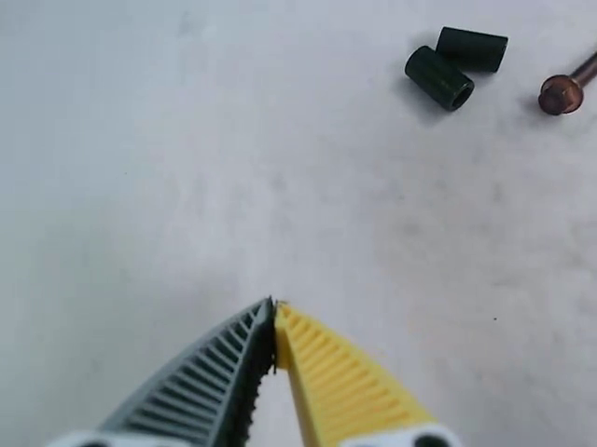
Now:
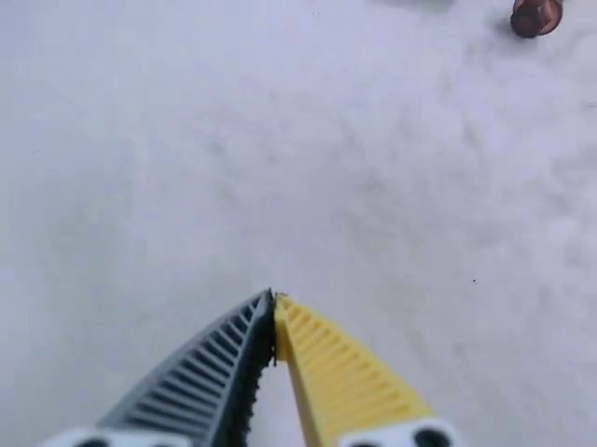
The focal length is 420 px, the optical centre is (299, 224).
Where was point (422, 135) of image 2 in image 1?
[455, 191]
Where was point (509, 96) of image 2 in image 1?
[534, 164]
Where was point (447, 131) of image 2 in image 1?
[477, 190]
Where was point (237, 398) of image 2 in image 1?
on the gripper
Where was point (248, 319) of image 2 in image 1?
on the gripper
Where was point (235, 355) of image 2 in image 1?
on the gripper
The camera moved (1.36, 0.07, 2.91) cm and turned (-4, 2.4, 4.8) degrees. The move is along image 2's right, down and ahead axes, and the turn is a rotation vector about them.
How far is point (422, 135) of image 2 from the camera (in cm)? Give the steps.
Same point in image 1: (455, 191)
Lens distortion: small
Without the rotation = (455, 191) rotated by (4, -2.4, -4.8) degrees = (432, 150)
Shift in y = 150 - 135 = 15 px
Pixels from centre = 150 - 224 = -74 px
Depth = (focal length × move down - pixels from centre × move ahead) / shift = (420 × 0.07 - (-74) × 2.91) / 15 = (29.4 - (-215.34)) / 15 = 244.74 / 15 = 16.3 cm
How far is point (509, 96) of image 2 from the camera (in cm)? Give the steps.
Same point in image 1: (534, 164)
Lens distortion: small
Without the rotation = (534, 164) rotated by (4, -2.4, -4.8) degrees = (508, 117)
Shift in y = 117 - 96 = 21 px
Pixels from centre = 117 - 224 = -107 px
Depth = (focal length × move down - pixels from centre × move ahead) / shift = (420 × 0.07 - (-107) × 2.91) / 21 = (29.4 - (-311.37)) / 21 = 340.77 / 21 = 16.2 cm
